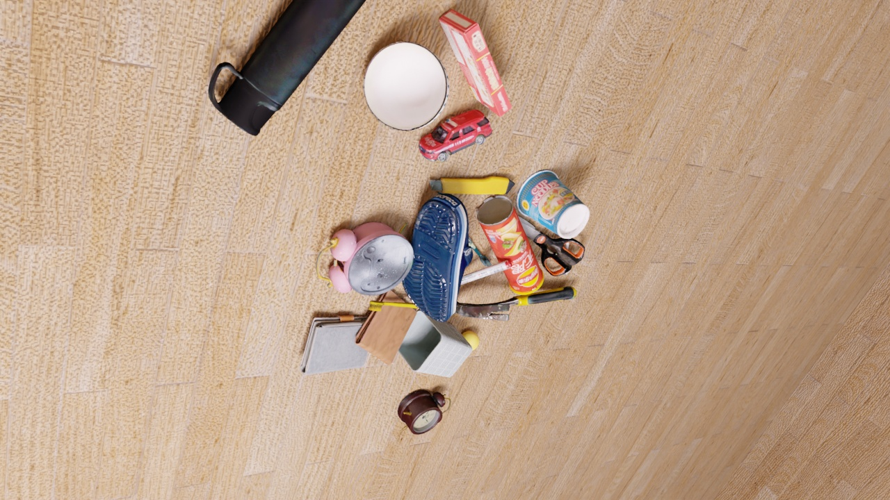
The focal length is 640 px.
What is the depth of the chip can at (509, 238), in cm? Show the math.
Edge pixels: (488, 197), (532, 292)
Physical span across the line of sight ≈ 19.4 cm
Apparent span = √((532 − 488)² + (292 − 197)²) = 105 px
Depth = focal length × physical span / apparent span = 640 × 19.4 / 105 = 118.2 cm
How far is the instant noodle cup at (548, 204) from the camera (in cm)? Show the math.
Edge pixels: (524, 181), (578, 234)
Physical span across the line of sight ≈ 13.7 cm
Apparent span = √((578 − 524)² + (234 − 181)²) = 76 px
Depth = focal length × physical span / apparent span = 640 × 13.7 / 76 = 115.4 cm
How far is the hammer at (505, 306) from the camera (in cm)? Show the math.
Edge pixels: (457, 314), (576, 295)
Physical span across the line of sight ≈ 24.0 cm
Apparent span = √((576 − 457)² + (314 − 295)²) = 121 px
Depth = focal length × physical span / apparent span = 640 × 24.0 / 121 = 126.9 cm
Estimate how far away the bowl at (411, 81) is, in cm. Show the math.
Edge pixels: (406, 42), (406, 130)
Physical span across the line of sight ≈ 12.3 cm
Apparent span = 130 − 42 = 88 px
Depth = focal length × physical span / apparent span = 640 × 12.3 / 88 = 89.5 cm
